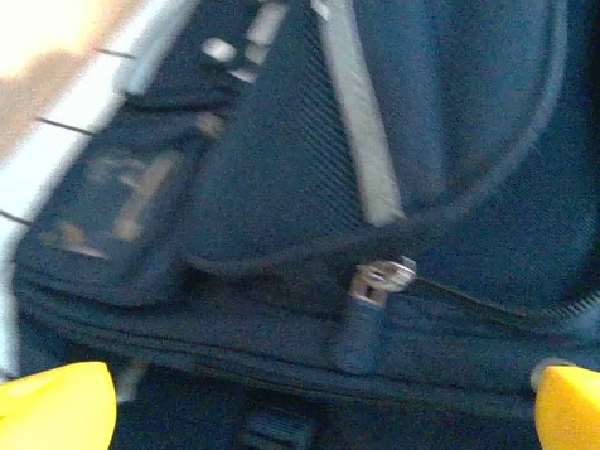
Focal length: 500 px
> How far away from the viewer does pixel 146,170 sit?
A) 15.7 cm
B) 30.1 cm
B
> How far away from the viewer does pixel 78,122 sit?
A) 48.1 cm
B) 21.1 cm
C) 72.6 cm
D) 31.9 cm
A
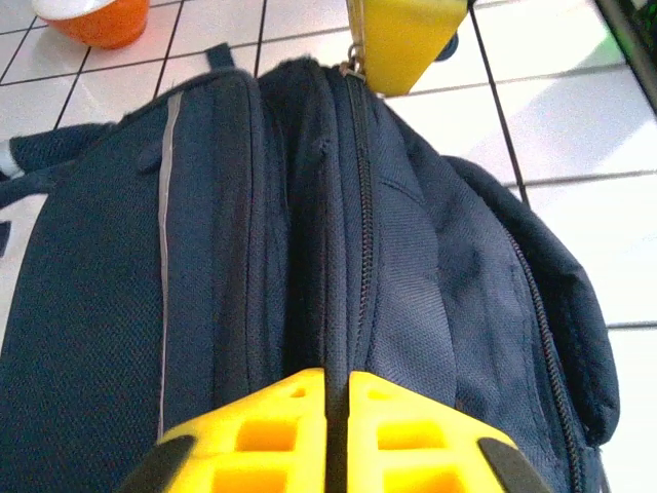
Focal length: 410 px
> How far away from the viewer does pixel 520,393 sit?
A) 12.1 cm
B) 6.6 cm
A
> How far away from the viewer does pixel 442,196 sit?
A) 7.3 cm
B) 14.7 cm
B
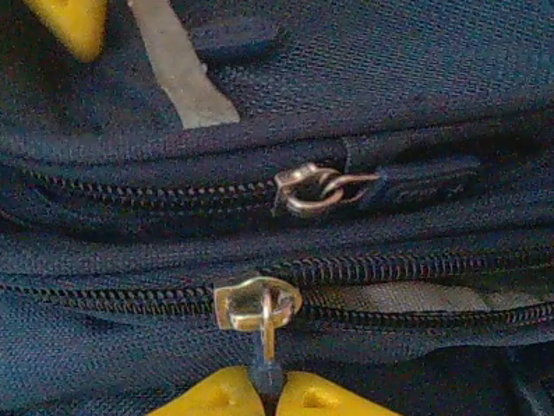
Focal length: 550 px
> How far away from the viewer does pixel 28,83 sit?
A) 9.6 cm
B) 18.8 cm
A
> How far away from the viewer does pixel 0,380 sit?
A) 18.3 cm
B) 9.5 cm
B
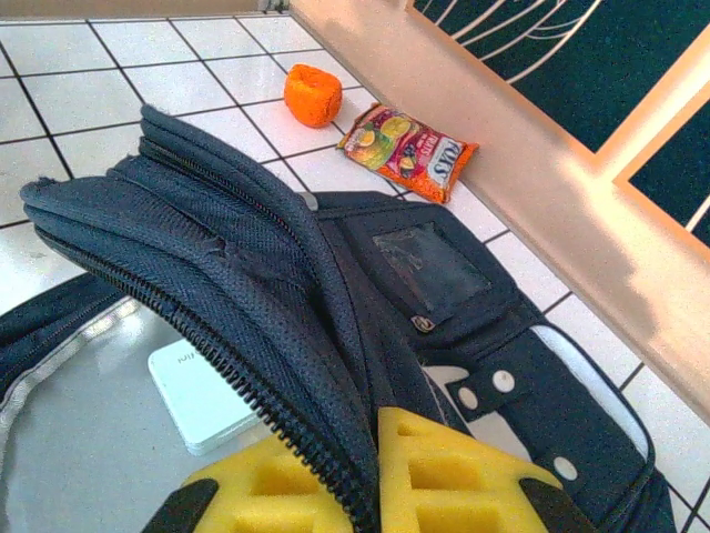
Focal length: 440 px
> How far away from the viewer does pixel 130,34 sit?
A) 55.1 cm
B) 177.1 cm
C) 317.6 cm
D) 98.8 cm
A
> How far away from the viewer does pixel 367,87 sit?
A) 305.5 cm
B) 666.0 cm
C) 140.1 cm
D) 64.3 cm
D
